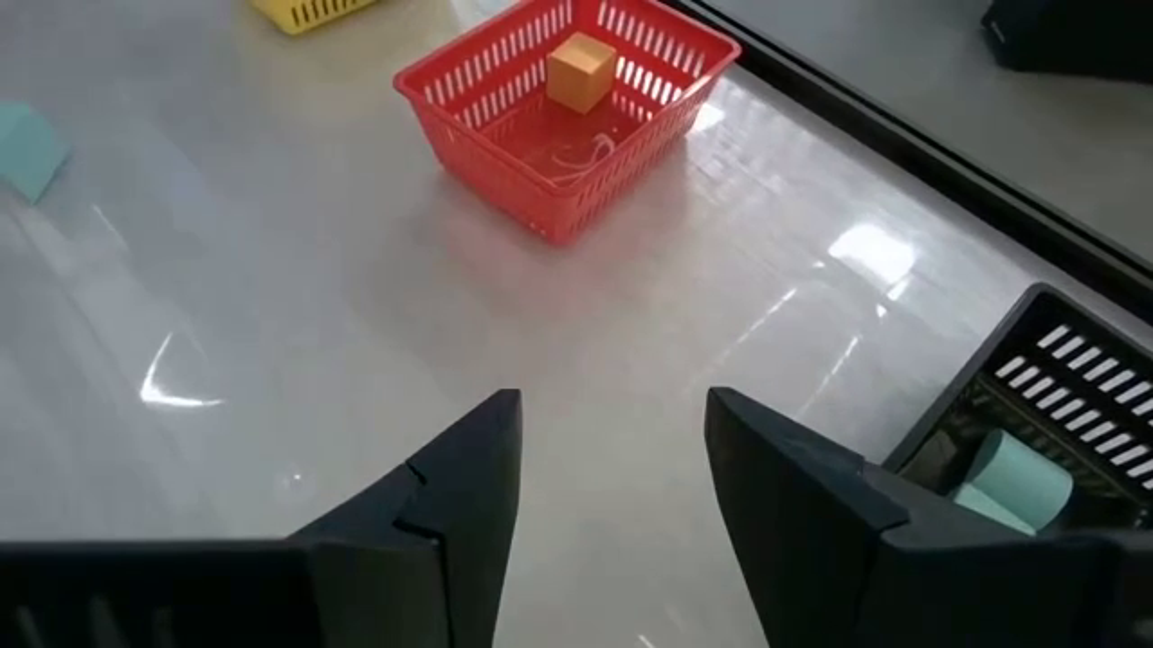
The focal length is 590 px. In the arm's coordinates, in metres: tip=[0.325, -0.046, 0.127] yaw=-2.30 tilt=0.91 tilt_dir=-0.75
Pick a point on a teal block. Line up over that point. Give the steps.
Teal block: at (33, 152)
Where the gripper would land: (590, 555)
Gap right in the picture ~ -0.304 m
Gap up in the picture ~ 0.203 m
Picture right, in the arm's axes = (cos(yaw), sin(yaw)) = (cos(-2.30), sin(-2.30)) = (-0.666, -0.746)
Picture up, in the arm's axes = (-sin(yaw), cos(yaw)) = (0.746, -0.666)
Move = gap right * picture right + gap up * picture up = -0.304 * (-0.666, -0.746) + 0.203 * (0.746, -0.666) = (0.354, 0.092) m
Goal = tip + move = (0.325, -0.046) + (0.354, 0.092) = (0.679, 0.046) m
Length of the move = sqrt(0.354**2 + 0.092**2) = 0.366 m
Already lined up (within 0.02 m)? 0.366 >= 0.02, so no
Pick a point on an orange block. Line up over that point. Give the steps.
Orange block: at (582, 62)
Where the gripper would land: (590, 555)
Gap right in the picture ~ -0.004 m
Gap up in the picture ~ 0.261 m
Picture right, in the arm's axes = (cos(yaw), sin(yaw)) = (cos(-2.30), sin(-2.30)) = (-0.666, -0.746)
Picture up, in the arm's axes = (-sin(yaw), cos(yaw)) = (0.746, -0.666)
Move = gap right * picture right + gap up * picture up = -0.004 * (-0.666, -0.746) + 0.261 * (0.746, -0.666) = (0.197, -0.171) m
Goal = tip + move = (0.325, -0.046) + (0.197, -0.171) = (0.522, -0.217) m
Length of the move = sqrt(0.197**2 + (-0.171)**2) = 0.261 m
Already lined up (within 0.02 m)? 0.261 >= 0.02, so no
